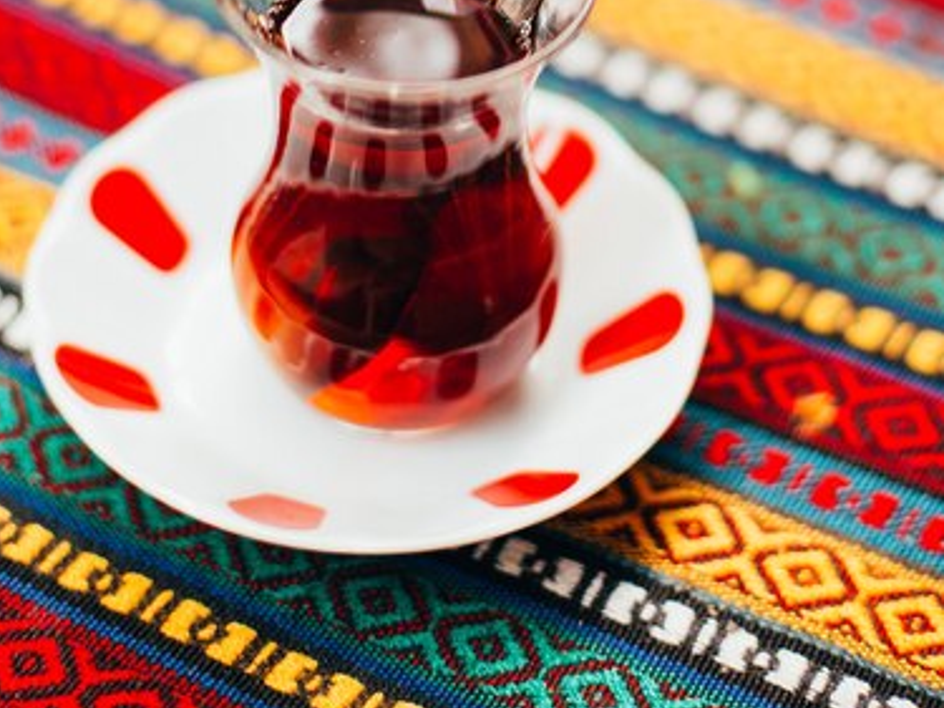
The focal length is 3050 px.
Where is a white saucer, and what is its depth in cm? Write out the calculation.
Position in the image: (263, 432)
Edge pixels: (31, 321), (696, 371)
Size in pixels = sqrt((696 - 31)^2 + (371 - 321)^2) = 667 px
Physical size ≈ 10.7 cm
Distance = focal length * physical size / size in pixels = 3050 * 10.7 / 667 = 48.9 cm
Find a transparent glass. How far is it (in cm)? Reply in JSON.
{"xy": [404, 152], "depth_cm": 46.2}
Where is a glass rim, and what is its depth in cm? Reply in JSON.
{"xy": [401, 84], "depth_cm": 44.5}
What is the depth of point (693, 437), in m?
0.497
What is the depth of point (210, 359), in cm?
49.4
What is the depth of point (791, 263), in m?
0.533
